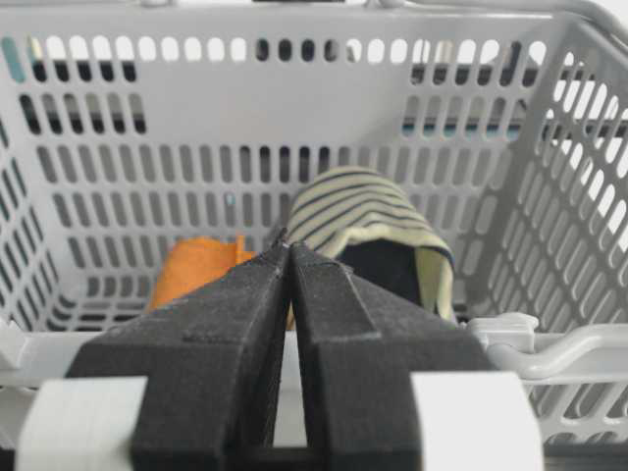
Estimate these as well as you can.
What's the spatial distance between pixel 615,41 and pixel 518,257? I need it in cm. 17.4 centimetres
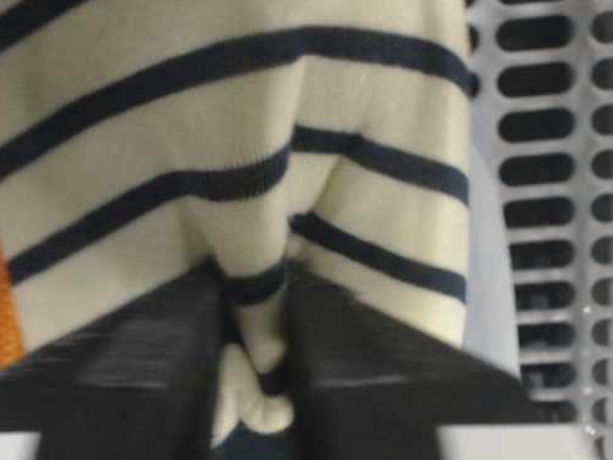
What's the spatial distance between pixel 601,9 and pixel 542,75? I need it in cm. 2.4 centimetres
